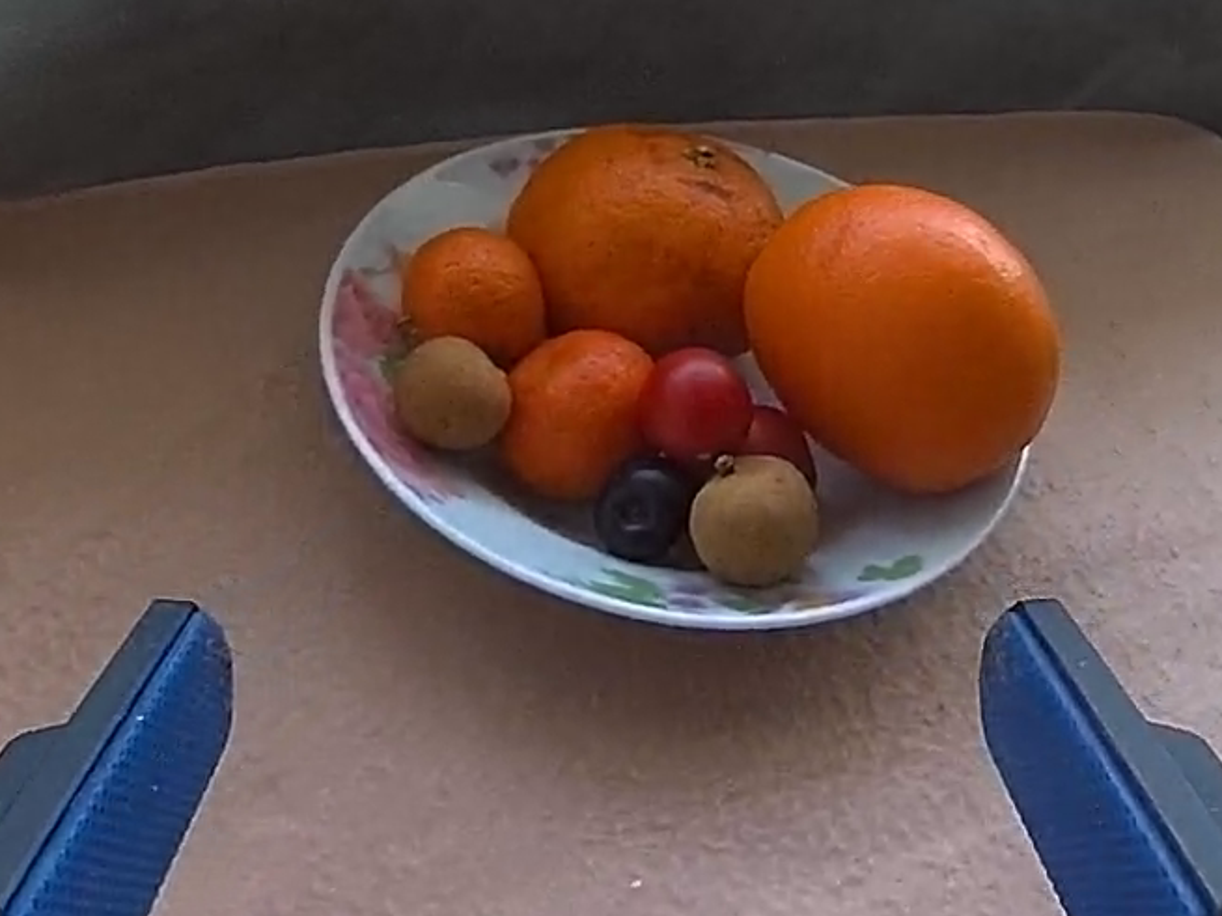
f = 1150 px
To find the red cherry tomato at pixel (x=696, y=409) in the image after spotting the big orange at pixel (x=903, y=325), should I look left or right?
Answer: Left
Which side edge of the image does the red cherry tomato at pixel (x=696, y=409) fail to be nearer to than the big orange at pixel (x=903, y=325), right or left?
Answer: Right
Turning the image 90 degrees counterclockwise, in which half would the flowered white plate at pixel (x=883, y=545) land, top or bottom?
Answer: Top
